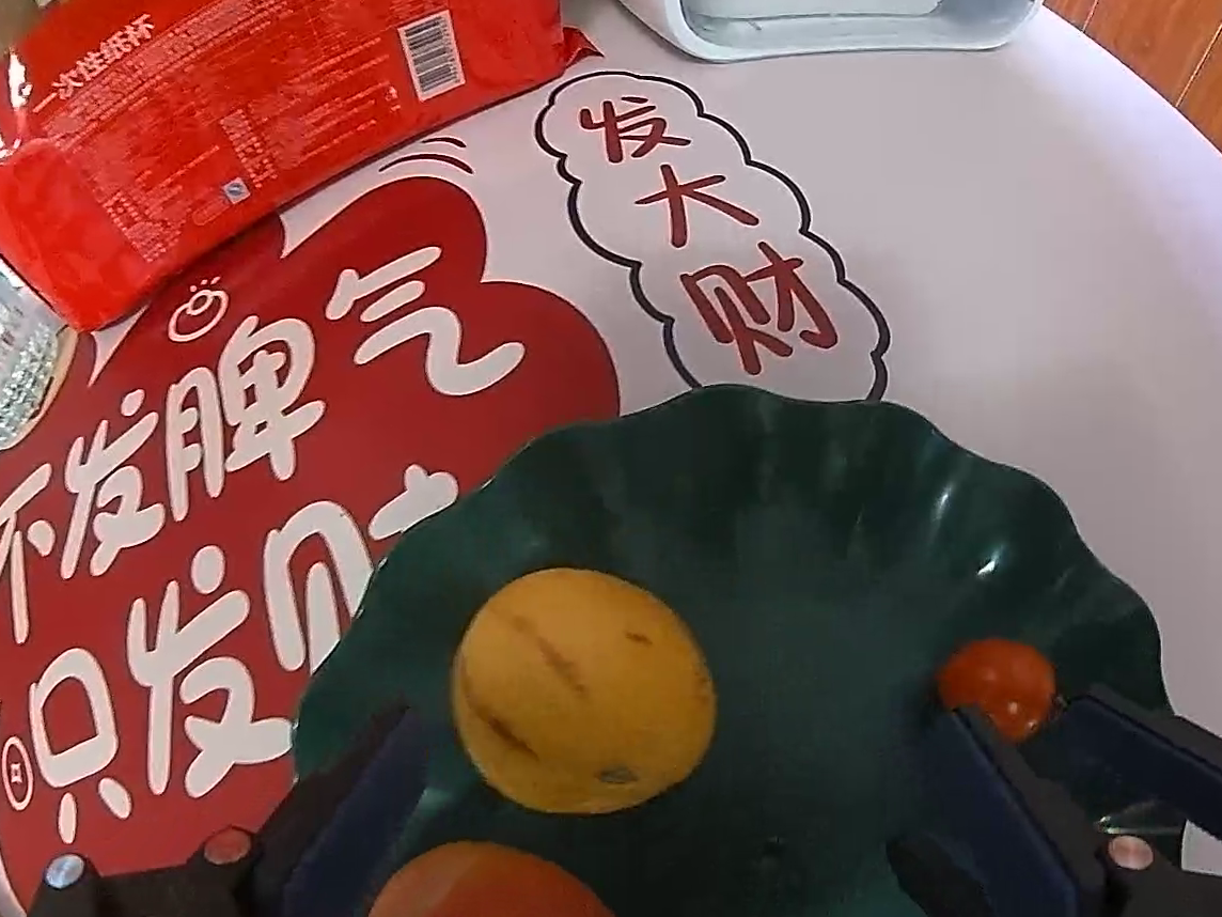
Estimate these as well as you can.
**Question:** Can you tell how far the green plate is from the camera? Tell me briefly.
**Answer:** About 0.166 meters from the camera.

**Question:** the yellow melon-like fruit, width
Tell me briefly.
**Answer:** Something like 0.053 meters.

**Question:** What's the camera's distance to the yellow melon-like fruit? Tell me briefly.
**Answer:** Roughly 0.117 meters from the viewpoint.

